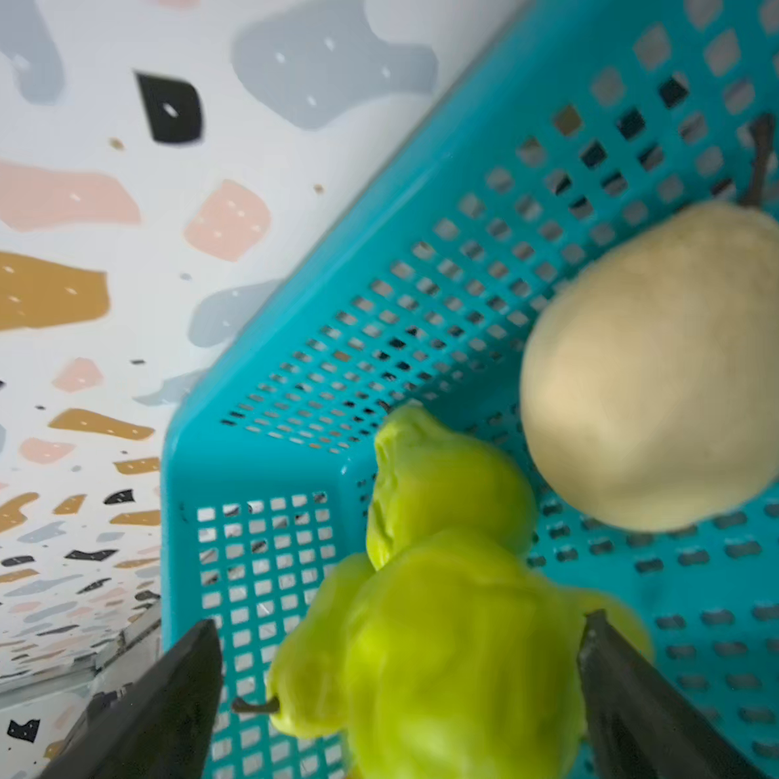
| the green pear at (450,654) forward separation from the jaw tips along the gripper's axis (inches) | 0.6 |
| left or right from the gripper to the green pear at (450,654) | right |
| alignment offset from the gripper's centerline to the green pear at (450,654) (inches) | 0.5 right, 1.1 down |
